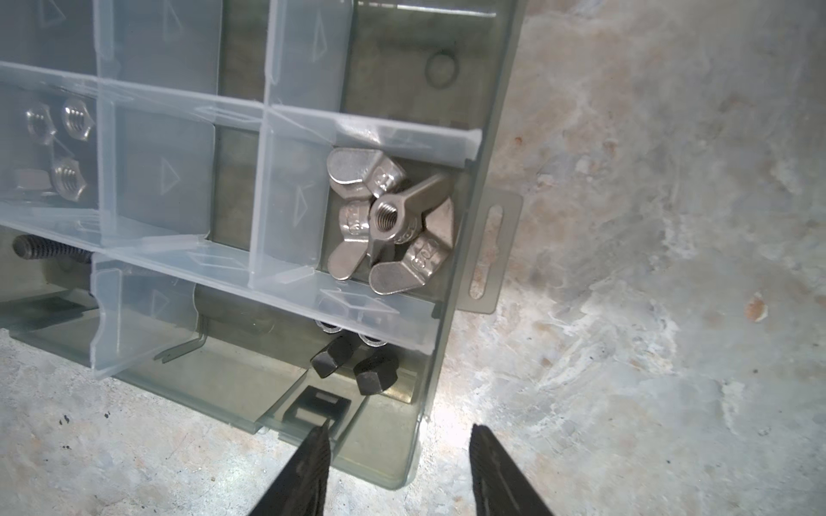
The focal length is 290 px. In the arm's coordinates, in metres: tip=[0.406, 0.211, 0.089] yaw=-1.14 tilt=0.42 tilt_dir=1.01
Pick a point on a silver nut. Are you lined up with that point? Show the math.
Silver nut: pixel (78, 122)
Spot straight below the gripper: (424, 359)
Offset right in the picture ≈ -0.202 m
Offset up in the picture ≈ 0.127 m
Picture right, in the arm's axes = (cos(yaw), sin(yaw)) = (cos(-1.14), sin(-1.14)) = (0.418, -0.909)
Picture up, in the arm's axes = (-sin(yaw), cos(yaw)) = (0.909, 0.418)
Move = offset right × picture right + offset up × picture up = -0.202 × (0.418, -0.909) + 0.127 × (0.909, 0.418) = (0.031, 0.237) m
Target = tip + move = (0.406, 0.211) + (0.031, 0.237) = (0.437, 0.448) m
Length of the move = √(0.031² + 0.237²) = 0.239 m
Lined up (within 0.02 m)? 0.239 ≥ 0.02, so no
